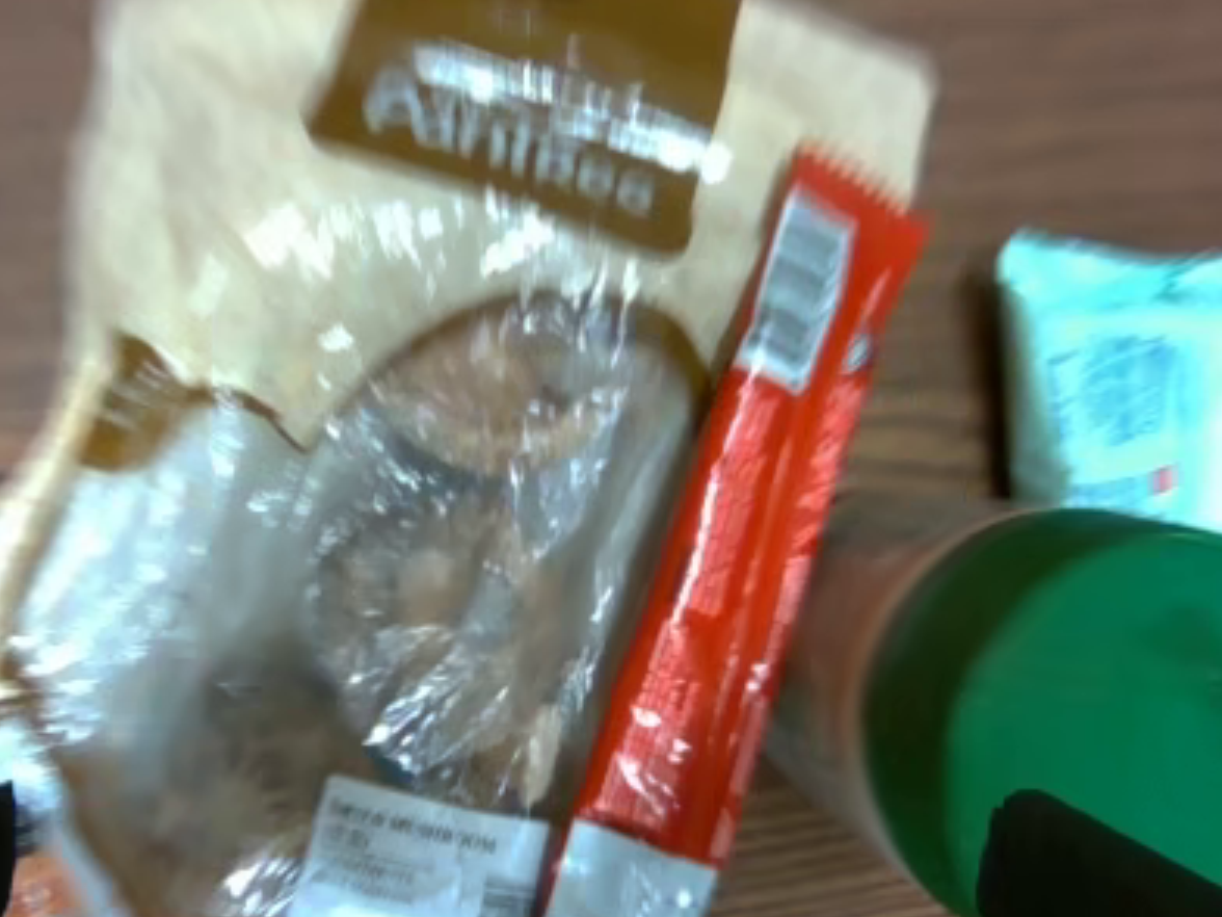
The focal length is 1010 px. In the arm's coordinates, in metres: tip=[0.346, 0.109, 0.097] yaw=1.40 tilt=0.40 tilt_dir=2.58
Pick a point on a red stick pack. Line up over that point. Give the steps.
Red stick pack: pixel (702, 669)
Spot straight below the gripper: (426, 633)
Gap right in the image: about 0.047 m
Gap up in the image: about -0.005 m
Image right, in the arm's axes = (cos(yaw), sin(yaw)) = (cos(1.40), sin(1.40)) = (0.170, 0.985)
Image up, in the arm's axes = (-sin(yaw), cos(yaw)) = (-0.985, 0.170)
Move = gap right * image right + gap up * image up = 0.047 * (0.170, 0.985) + (-0.005) * (-0.985, 0.170) = (0.013, 0.045) m
Goal = tip + move = (0.346, 0.109) + (0.013, 0.045) = (0.359, 0.154) m
Distance to move = sqrt(0.013^2 + 0.045^2) = 0.047 m
Lined up already (within 0.02 m)? 0.047 >= 0.02, so no
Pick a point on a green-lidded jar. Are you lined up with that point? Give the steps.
Green-lidded jar: pixel (1089, 656)
Spot straight below the gripper: (426, 633)
Gap right in the image: about 0.083 m
Gap up in the image: about 0.008 m (measured in the arm's xy plane; from this camera angle, the point appears below the landing spot)
Image right, in the arm's axes = (cos(yaw), sin(yaw)) = (cos(1.40), sin(1.40)) = (0.170, 0.985)
Image up, in the arm's axes = (-sin(yaw), cos(yaw)) = (-0.985, 0.170)
Move = gap right * image right + gap up * image up = 0.083 * (0.170, 0.985) + 0.008 * (-0.985, 0.170) = (0.006, 0.083) m
Goal = tip + move = (0.346, 0.109) + (0.006, 0.083) = (0.352, 0.192) m
Distance to move = sqrt(0.006^2 + 0.083^2) = 0.083 m
Lined up (within 0.02 m)? 0.083 >= 0.02, so no
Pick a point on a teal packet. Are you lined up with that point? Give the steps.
Teal packet: pixel (1207, 366)
Spot straight below the gripper: (426, 633)
Gap right in the image: about 0.151 m
Gap up in the image: about 0.048 m
Image right, in the arm's axes = (cos(yaw), sin(yaw)) = (cos(1.40), sin(1.40)) = (0.170, 0.985)
Image up, in the arm's axes = (-sin(yaw), cos(yaw)) = (-0.985, 0.170)
Move = gap right * image right + gap up * image up = 0.151 * (0.170, 0.985) + 0.048 * (-0.985, 0.170) = (-0.022, 0.157) m
Goal = tip + move = (0.346, 0.109) + (-0.022, 0.157) = (0.324, 0.266) m
Distance to move = sqrt((-0.022)^2 + 0.157^2) = 0.159 m
Lined up (within 0.02 m)? 0.159 >= 0.02, so no
